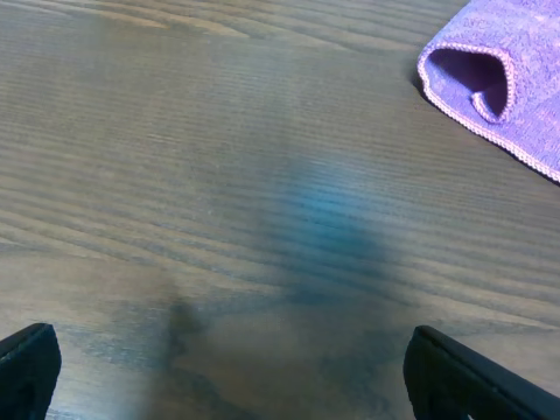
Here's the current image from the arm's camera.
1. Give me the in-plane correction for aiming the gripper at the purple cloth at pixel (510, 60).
Right: 15.8 cm and up: 5.6 cm.
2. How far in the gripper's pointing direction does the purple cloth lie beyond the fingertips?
Approximately 15.5 cm.
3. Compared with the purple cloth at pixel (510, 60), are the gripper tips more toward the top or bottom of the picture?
Bottom.
